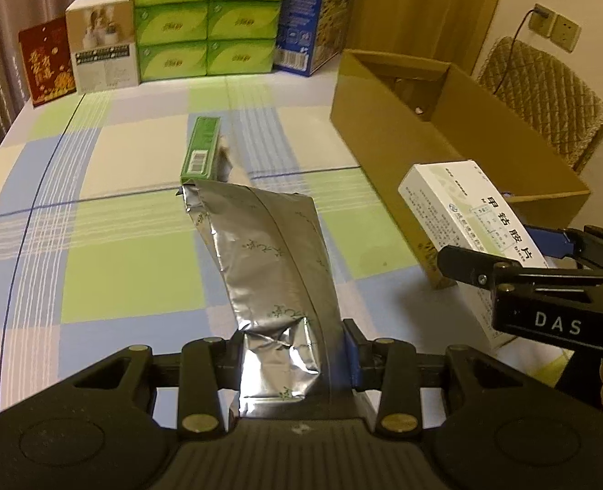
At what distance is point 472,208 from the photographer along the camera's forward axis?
193mm

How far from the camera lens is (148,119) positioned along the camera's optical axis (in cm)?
47.2

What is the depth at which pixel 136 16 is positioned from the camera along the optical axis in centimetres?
43.7

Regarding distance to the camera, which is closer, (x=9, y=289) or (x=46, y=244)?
(x=9, y=289)

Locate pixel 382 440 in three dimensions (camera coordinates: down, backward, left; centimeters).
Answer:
(3.7, -5.6, -1.5)

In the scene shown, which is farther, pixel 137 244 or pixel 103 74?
pixel 103 74

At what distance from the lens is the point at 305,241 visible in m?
0.136

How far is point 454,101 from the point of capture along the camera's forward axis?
0.503 m

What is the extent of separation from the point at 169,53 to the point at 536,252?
62.6 cm

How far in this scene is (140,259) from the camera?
1.036 ft

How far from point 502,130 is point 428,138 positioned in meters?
0.221

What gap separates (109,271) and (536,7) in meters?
1.124

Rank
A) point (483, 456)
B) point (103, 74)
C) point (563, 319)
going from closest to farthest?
point (483, 456)
point (563, 319)
point (103, 74)

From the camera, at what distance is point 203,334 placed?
0.275m

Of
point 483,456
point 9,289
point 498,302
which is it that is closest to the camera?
point 483,456

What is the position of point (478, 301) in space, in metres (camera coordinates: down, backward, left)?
(0.033, -0.176, -0.102)

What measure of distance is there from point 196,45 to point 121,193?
0.339 m

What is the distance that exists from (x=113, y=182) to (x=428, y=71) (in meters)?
0.501

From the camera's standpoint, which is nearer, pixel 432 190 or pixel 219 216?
pixel 219 216

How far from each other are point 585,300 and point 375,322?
0.212 m

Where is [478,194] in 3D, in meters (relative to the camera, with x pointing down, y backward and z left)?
(-0.033, -0.201, -0.116)

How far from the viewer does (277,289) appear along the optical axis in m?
0.114

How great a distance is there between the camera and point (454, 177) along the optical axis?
0.671 ft
